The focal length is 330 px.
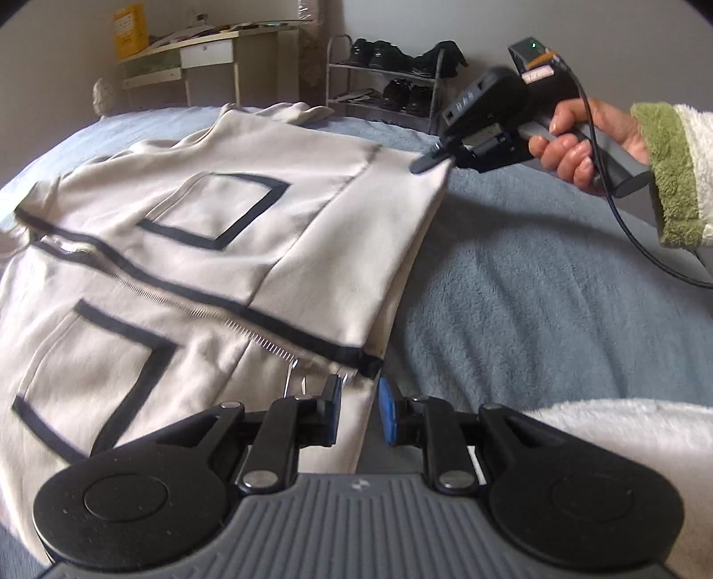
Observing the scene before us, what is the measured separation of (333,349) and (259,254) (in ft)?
0.352

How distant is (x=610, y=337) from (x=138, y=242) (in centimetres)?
44.4

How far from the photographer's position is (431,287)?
25.0 cm

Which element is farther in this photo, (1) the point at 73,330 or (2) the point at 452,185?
(2) the point at 452,185

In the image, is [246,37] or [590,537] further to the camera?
[246,37]

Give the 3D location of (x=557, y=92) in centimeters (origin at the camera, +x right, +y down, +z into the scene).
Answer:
(18.1, -19.1, 21.6)

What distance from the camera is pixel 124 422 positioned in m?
0.155

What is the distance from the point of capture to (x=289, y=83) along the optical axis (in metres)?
1.226

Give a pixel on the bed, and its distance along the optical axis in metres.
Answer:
[535, 290], 0.264 metres

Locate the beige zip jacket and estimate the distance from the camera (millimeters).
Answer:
[187,250], 255 millimeters

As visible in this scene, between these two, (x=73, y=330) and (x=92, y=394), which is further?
(x=73, y=330)

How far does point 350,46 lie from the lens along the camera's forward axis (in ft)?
3.599

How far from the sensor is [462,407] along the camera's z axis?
7.57 inches

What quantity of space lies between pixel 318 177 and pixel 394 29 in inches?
48.49

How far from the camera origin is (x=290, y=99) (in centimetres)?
128.0

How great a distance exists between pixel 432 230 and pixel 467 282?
0.228 feet

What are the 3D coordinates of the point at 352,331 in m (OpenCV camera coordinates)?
(-0.004, 0.018, 0.211)

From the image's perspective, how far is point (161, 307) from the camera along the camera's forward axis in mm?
215

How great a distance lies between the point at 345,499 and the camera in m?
0.055
